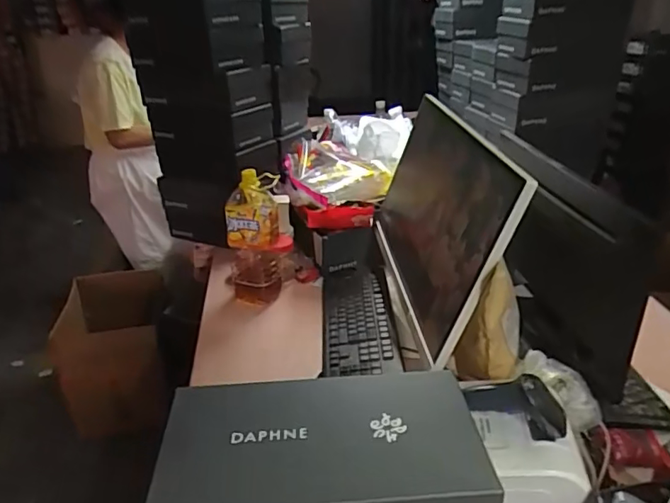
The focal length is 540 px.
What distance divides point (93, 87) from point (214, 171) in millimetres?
795

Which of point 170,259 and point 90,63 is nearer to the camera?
point 90,63

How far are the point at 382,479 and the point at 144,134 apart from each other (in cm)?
160.9

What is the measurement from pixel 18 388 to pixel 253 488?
6.246 ft

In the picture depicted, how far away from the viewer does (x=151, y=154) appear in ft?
6.017

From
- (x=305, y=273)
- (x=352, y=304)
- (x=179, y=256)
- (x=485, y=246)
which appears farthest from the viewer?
(x=179, y=256)

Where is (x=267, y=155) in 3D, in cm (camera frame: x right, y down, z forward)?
(-16.7, -23.6, 133.3)

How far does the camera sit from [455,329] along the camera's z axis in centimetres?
83.3

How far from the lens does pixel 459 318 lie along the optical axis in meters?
0.821

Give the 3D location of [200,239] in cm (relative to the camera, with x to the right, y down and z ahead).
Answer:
(-35.9, -3.1, 144.0)

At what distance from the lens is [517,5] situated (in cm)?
138.4

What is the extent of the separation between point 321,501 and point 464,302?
1.485ft

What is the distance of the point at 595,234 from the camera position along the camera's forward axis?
3.025 ft

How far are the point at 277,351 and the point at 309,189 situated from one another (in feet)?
1.369

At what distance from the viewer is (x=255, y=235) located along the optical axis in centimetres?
109.8

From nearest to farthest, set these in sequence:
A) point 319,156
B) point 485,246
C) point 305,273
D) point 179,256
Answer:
point 485,246
point 305,273
point 319,156
point 179,256

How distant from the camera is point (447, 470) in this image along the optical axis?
471 mm

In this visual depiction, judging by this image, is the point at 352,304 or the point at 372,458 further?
the point at 352,304

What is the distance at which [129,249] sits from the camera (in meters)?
1.972

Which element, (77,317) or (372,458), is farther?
(77,317)

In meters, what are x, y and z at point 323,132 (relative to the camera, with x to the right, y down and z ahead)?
(-0.047, -0.476, 2.173)

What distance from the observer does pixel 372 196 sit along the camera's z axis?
1.384 meters

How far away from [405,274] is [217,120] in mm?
535
